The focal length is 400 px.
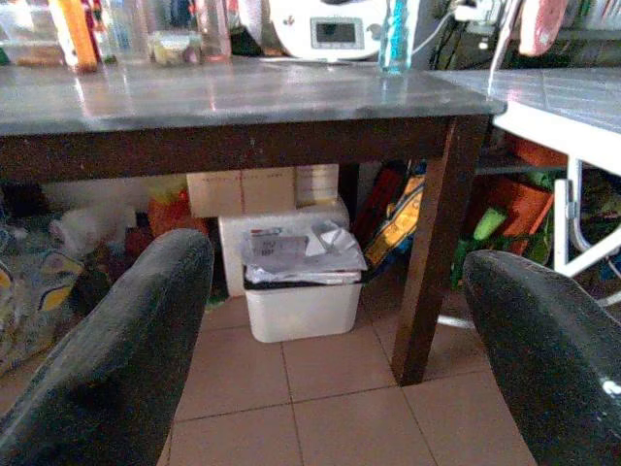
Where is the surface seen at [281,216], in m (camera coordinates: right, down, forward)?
(-0.086, -0.045, 1.065)

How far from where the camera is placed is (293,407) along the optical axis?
88.9cm

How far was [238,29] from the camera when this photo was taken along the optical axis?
934 mm

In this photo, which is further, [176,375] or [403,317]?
[403,317]

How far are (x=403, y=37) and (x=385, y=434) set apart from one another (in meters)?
0.806

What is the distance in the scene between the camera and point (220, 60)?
83.9cm

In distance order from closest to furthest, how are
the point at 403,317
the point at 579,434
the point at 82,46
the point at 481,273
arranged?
the point at 579,434, the point at 481,273, the point at 82,46, the point at 403,317

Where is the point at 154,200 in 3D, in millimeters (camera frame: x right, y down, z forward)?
(-421, -85, 1038)

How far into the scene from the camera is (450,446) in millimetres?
819

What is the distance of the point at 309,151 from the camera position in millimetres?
572

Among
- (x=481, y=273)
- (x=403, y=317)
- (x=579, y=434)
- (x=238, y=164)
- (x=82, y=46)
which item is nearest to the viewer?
(x=579, y=434)

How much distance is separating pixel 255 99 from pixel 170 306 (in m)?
0.511

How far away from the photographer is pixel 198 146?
0.528 m

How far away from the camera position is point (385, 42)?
755mm

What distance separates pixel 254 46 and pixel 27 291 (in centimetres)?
79.0

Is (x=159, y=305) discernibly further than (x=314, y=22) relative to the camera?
No

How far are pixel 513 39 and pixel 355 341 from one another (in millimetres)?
807

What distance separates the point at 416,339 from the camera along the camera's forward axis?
861 millimetres

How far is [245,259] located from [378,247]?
0.371 metres

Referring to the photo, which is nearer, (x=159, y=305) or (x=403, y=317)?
(x=159, y=305)

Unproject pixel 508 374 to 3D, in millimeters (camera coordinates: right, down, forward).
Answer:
(41, 30, 82)

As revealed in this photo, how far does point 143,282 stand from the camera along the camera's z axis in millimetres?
72

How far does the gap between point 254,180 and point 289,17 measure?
0.386 metres
